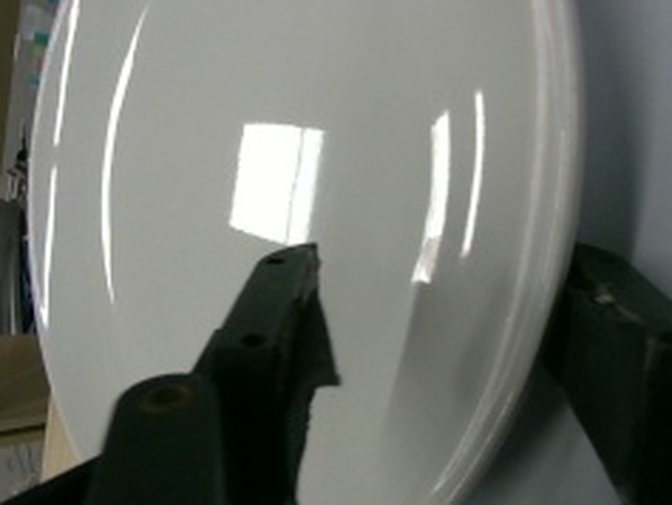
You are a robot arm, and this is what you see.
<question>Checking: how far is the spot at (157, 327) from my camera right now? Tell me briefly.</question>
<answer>Somewhere near 20.4 cm.</answer>
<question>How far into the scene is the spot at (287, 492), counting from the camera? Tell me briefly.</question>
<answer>Around 7.5 cm.</answer>
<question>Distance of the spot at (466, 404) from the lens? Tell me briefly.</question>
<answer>It's 12.0 cm away.</answer>
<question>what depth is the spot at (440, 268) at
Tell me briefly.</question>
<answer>Maybe 10.8 cm.</answer>
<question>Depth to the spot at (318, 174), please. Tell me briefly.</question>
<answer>14.4 cm from the camera.</answer>
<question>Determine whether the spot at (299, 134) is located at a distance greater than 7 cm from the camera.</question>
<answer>yep</answer>
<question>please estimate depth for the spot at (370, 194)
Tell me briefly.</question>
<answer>Around 12.6 cm.</answer>
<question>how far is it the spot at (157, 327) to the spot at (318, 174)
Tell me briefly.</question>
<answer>approx 9.1 cm</answer>
